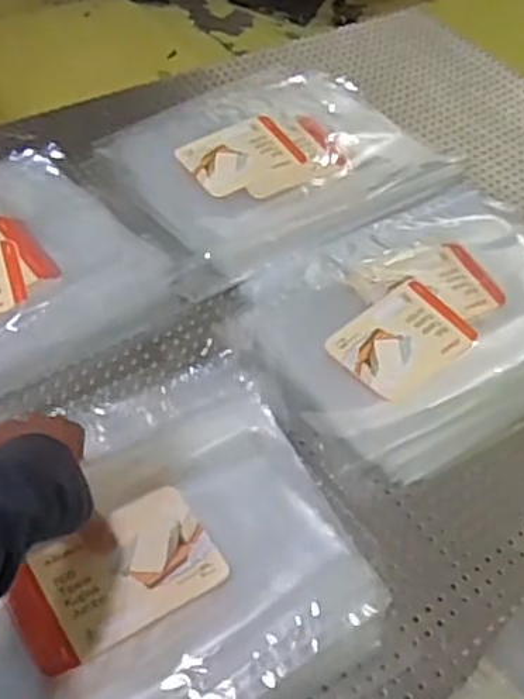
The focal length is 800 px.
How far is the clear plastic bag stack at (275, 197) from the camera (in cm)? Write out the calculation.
Edges: (183, 295), (461, 168)
True span ≈ 34.1 cm
Span in pixels = √((461 − 183)² + (295 − 168)²) = 306 px
Distance from the camera = focal length × true span ÷ span in pixels = 800 × 34.1 ÷ 306 = 89.2 cm
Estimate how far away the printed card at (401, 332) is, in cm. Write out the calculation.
Edges: (355, 377), (447, 305)
True span ≈ 10.5 cm
Span in pixels = √((447 − 355)² + (377 − 305)²) = 117 px
Distance from the camera = focal length × true span ÷ span in pixels = 800 × 10.5 ÷ 117 = 71.8 cm
